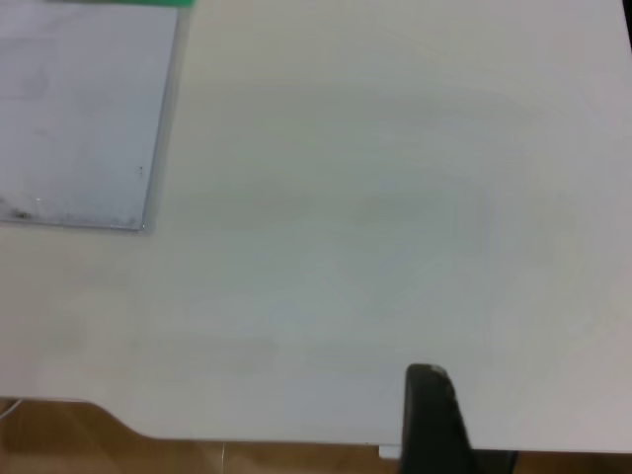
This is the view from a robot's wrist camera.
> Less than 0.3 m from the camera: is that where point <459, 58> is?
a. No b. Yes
a
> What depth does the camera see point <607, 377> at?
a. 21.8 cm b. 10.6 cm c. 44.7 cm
c
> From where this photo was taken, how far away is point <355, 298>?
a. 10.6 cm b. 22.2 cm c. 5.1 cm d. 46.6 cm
d
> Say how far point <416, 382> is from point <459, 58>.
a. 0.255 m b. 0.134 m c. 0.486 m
c
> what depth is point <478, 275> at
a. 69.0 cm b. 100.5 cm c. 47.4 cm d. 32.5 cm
c
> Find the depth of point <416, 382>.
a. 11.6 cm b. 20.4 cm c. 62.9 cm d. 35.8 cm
a
